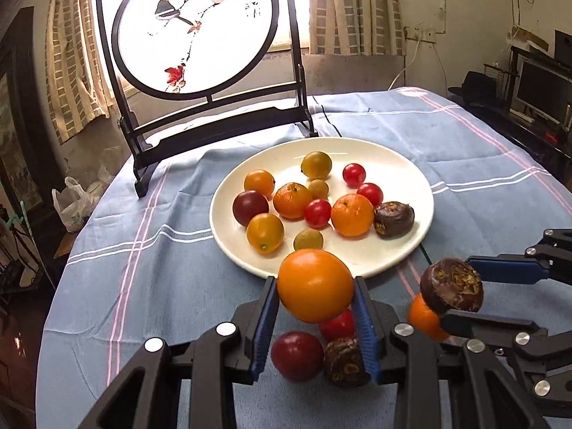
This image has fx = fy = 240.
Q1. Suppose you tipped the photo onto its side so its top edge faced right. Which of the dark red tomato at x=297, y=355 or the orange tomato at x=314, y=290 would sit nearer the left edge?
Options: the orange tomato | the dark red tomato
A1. the dark red tomato

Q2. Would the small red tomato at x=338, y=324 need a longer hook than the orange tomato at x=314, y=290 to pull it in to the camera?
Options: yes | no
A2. yes

